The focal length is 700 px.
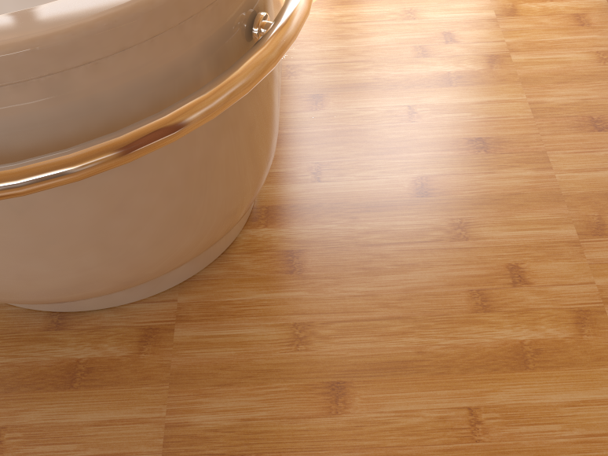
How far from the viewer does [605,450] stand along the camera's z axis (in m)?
1.15

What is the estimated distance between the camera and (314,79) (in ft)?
6.07

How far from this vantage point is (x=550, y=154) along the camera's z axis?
1.63m

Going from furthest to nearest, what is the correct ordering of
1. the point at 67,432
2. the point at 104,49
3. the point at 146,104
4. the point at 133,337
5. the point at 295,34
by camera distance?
the point at 133,337, the point at 67,432, the point at 295,34, the point at 146,104, the point at 104,49

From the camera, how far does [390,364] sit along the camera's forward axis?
1.28 metres

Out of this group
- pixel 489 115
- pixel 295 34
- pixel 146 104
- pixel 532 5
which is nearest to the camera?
pixel 146 104

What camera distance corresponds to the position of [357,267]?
56.2 inches

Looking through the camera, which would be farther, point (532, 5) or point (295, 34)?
point (532, 5)

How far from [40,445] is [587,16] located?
70.5 inches

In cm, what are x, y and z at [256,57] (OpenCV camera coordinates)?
(-6, -23, 94)

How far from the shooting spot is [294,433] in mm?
1190

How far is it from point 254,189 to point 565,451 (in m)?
0.70

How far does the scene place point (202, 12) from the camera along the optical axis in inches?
35.1

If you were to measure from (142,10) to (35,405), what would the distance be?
0.77 metres

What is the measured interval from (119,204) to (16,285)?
0.24 m

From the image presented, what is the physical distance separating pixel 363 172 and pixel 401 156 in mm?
104

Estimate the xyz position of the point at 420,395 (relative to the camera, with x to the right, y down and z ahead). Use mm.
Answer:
(208, 298, 1233)

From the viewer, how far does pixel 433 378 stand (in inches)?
49.4

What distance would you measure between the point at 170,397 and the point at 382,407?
38 centimetres

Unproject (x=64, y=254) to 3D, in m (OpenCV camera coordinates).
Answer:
(-0.36, 0.04, 1.04)

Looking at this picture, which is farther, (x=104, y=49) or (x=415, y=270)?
(x=415, y=270)

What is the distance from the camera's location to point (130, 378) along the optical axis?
4.17ft
